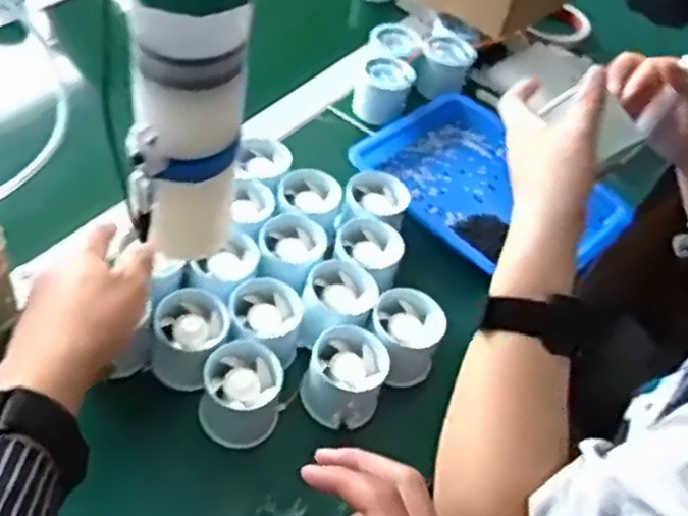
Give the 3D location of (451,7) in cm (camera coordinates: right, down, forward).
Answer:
(11.7, -27.7, 80.7)

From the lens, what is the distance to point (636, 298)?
783mm

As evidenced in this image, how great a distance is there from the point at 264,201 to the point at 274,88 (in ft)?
2.17

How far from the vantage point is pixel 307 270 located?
57.2 centimetres

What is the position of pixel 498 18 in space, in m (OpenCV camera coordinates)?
(0.161, -0.252, 0.775)

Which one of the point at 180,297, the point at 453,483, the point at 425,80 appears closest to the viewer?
the point at 453,483

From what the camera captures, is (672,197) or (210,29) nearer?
(210,29)

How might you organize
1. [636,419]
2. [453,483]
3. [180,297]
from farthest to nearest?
[636,419] > [180,297] > [453,483]

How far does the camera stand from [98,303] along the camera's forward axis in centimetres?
42.2

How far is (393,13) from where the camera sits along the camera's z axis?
0.94 meters

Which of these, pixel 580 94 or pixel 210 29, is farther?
pixel 580 94

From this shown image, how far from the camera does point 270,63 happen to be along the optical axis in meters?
1.23

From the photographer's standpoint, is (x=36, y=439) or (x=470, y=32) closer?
(x=36, y=439)

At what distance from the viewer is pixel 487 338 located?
0.47 m

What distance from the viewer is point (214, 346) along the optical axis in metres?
0.51

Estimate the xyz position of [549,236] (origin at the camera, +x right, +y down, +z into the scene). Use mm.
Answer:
(124, -15, 472)

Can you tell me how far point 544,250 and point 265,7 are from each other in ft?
2.90

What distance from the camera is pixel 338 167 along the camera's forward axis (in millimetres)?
792

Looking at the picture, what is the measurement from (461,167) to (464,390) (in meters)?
0.33

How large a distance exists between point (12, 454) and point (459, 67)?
0.61m

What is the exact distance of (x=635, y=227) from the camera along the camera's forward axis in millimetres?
750

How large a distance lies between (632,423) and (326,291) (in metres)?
0.25

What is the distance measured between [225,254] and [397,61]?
1.019 ft
